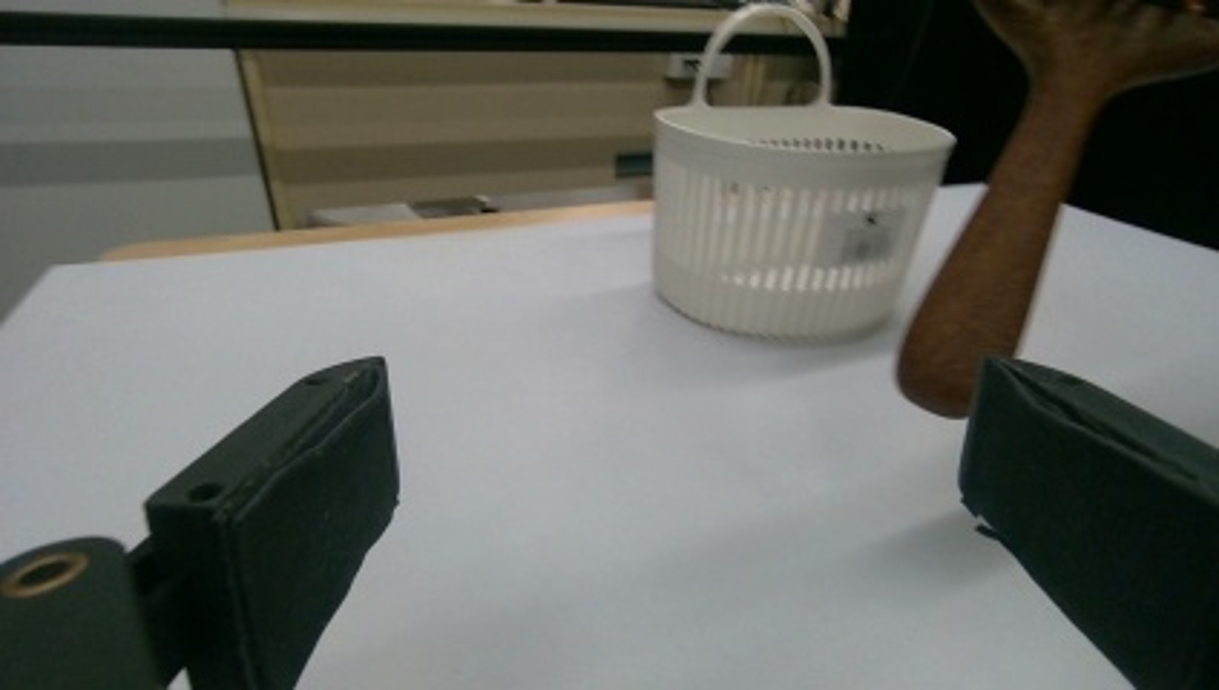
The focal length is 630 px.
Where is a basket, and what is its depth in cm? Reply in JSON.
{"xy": [797, 185], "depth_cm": 28.6}
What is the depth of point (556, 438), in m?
0.254
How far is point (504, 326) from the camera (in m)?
0.335
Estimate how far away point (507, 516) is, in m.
0.216
